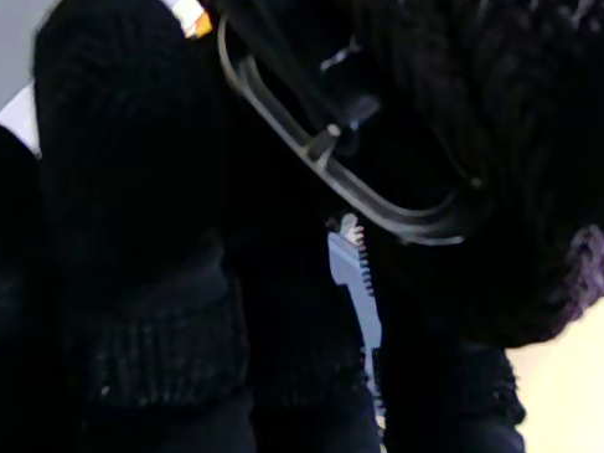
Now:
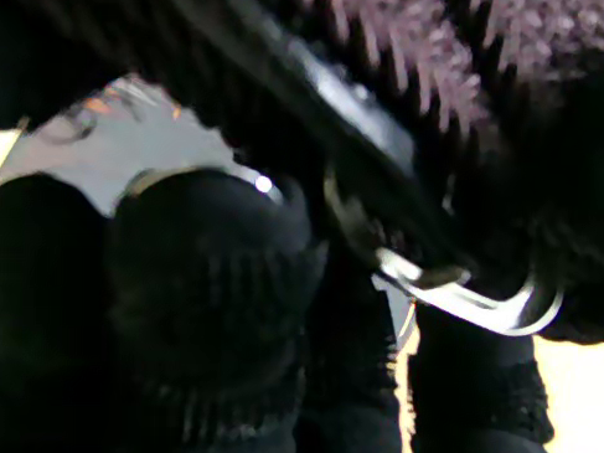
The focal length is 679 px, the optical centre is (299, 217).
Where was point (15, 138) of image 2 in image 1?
hidden
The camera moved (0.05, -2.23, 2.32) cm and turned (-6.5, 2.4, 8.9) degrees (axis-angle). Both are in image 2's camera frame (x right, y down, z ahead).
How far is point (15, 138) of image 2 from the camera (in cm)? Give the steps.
In image 1: hidden, so can't triangulate
Depth by eye ≈ 38.0 cm
